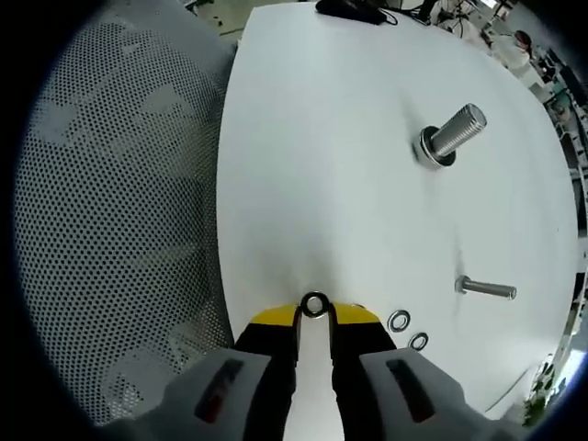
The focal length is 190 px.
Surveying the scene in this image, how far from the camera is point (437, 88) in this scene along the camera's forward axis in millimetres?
151

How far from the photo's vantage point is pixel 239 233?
0.129 meters

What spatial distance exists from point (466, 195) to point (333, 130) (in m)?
0.134

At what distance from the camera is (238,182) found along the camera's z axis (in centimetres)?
13.4

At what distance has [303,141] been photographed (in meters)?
0.138

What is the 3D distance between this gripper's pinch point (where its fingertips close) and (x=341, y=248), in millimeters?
37

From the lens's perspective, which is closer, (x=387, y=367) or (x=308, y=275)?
(x=387, y=367)

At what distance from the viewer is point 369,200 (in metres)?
0.132

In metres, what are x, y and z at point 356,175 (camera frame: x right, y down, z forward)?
(0.035, -0.031, 0.134)

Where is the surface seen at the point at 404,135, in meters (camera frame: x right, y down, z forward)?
(0.082, -0.071, 0.140)

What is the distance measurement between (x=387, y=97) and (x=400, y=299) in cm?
17.5

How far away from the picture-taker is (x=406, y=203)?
13.2 cm

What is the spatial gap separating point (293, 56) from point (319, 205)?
0.548 ft

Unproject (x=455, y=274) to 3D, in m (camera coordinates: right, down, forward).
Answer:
(0.125, 0.047, 0.124)

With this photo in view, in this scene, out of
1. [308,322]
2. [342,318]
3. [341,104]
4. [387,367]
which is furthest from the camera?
[341,104]

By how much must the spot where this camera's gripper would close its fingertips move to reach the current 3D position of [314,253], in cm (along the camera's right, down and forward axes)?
(-0.7, -3.2, 0.0)

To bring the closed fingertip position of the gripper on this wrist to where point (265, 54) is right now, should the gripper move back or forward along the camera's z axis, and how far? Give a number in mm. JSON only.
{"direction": "forward", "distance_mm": 27}

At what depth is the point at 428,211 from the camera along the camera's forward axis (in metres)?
0.131

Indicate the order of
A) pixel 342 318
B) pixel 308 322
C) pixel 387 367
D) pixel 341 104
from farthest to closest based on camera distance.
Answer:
1. pixel 341 104
2. pixel 308 322
3. pixel 342 318
4. pixel 387 367

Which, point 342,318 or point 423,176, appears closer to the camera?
point 342,318

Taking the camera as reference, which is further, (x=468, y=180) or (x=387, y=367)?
(x=468, y=180)

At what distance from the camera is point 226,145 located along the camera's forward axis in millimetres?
137

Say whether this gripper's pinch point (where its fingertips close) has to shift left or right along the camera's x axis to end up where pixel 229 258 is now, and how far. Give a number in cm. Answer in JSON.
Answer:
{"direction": "left", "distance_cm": 6.6}

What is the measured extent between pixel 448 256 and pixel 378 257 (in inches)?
2.61

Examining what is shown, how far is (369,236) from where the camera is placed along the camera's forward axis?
12.9 centimetres

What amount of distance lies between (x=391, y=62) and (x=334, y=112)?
0.122 m

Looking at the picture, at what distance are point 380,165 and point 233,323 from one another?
0.161 metres
